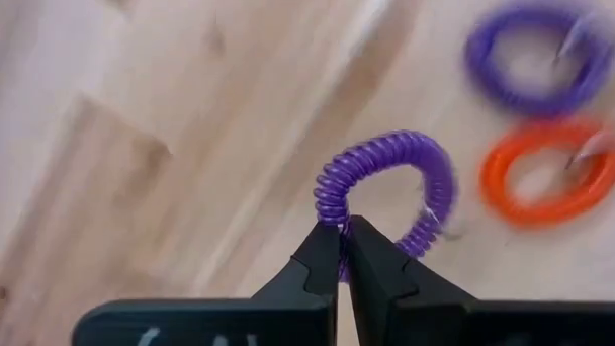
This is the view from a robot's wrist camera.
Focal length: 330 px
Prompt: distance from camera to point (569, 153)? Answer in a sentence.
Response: The camera sees point (569, 153) at a depth of 140 millimetres.

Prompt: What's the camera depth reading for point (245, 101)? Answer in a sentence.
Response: The camera sees point (245, 101) at a depth of 143 millimetres.

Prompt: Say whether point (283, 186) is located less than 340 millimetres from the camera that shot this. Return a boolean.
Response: True

